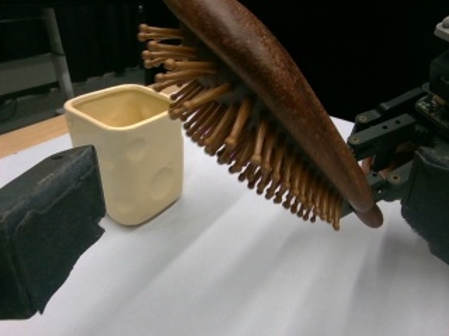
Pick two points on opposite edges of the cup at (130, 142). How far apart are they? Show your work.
Real span ≈ 12.9 cm
Opposite edges: (105, 89), (162, 209)
Span in the image = sqrt((162 - 105)^2 + (209 - 89)^2) = 133 px
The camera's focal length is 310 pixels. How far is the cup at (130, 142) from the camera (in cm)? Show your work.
Depth = focal length * real span / span in the image = 310 * 12.9 / 133 = 30.1 cm
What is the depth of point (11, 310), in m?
0.06
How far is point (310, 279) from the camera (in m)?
0.27
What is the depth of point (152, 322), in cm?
22.3
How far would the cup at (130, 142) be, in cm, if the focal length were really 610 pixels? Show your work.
Depth = focal length * real span / span in the image = 610 * 12.9 / 133 = 59.2 cm
